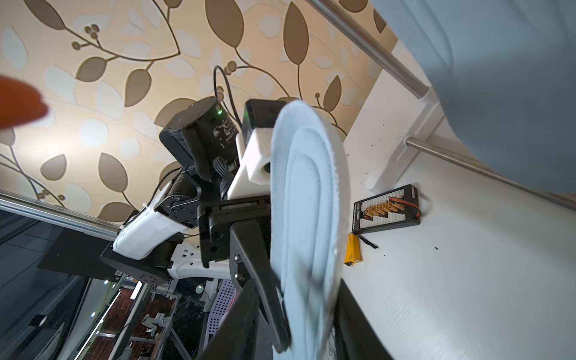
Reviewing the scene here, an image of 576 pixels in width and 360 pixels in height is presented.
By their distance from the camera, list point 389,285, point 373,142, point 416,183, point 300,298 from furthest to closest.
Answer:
point 373,142 → point 416,183 → point 389,285 → point 300,298

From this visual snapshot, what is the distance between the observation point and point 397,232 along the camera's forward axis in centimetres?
37.2

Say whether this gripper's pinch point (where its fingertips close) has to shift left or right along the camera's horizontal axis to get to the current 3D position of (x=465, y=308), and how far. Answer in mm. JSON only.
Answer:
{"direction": "right", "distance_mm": 213}

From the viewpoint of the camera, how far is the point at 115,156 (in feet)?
2.004

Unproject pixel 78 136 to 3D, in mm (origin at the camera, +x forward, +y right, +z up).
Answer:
(575, -612, 105)

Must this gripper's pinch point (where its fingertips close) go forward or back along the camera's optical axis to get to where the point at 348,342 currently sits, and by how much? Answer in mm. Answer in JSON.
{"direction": "back", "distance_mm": 28}

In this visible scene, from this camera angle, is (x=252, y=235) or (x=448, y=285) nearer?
(x=252, y=235)

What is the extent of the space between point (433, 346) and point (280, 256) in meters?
0.288

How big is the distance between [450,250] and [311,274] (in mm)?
300

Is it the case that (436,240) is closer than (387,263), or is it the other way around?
(436,240)

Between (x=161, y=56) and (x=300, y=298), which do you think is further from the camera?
(x=161, y=56)

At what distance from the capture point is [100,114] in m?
0.570

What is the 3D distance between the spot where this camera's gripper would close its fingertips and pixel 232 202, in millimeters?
109

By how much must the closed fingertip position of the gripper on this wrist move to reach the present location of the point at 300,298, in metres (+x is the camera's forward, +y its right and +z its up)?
(0.003, 0.003, -0.005)

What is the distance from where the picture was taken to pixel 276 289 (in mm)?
128

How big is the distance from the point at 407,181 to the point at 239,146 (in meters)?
0.363

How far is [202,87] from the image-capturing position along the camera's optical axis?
0.604 metres

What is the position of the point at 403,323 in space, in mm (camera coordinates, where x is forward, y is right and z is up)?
(305, 168, -208)

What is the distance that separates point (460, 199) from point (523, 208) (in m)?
0.066

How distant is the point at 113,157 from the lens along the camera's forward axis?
2.002ft

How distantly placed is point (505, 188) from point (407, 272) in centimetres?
17.2

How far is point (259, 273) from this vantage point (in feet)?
0.450

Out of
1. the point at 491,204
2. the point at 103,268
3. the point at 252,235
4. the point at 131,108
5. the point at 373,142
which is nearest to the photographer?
the point at 252,235

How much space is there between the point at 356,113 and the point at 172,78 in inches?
23.63

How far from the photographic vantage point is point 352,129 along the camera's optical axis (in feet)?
2.144

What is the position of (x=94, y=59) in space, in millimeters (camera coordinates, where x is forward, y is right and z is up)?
(532, -524, 287)

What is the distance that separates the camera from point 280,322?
115 mm
